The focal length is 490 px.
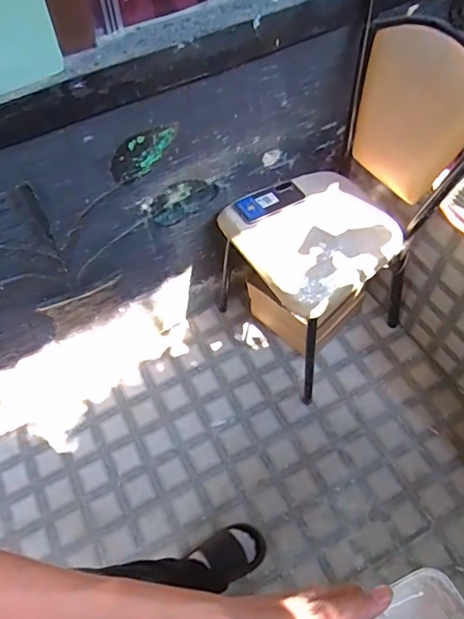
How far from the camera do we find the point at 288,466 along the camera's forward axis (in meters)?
1.391

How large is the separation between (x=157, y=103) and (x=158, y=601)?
87.2 centimetres

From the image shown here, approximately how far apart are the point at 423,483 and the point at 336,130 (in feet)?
3.189

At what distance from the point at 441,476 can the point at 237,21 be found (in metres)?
1.216

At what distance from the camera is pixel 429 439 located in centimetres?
139.9

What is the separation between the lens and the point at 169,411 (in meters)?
1.493

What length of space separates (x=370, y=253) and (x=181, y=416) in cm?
73.8

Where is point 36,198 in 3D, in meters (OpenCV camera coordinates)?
(-0.395, -0.224, 1.000)

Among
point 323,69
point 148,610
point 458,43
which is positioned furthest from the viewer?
point 323,69

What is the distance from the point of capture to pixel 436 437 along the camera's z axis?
1400mm

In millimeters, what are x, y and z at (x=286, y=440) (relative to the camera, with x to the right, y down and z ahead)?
(158, 380, 1434)

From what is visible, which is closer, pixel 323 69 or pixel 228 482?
pixel 323 69

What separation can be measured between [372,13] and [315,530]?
1.213 meters

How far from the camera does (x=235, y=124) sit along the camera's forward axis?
43.97 inches

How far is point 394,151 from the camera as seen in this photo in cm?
110.5

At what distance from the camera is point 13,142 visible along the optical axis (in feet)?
2.896

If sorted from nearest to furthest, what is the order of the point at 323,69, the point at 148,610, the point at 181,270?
the point at 148,610 → the point at 323,69 → the point at 181,270

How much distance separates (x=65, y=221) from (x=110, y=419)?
0.660 metres

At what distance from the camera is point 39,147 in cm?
91.9

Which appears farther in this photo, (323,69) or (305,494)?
(305,494)

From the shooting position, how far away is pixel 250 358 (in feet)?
5.146

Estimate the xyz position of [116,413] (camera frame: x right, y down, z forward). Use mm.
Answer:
(-351, 317, 1499)

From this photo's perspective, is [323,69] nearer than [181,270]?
Yes
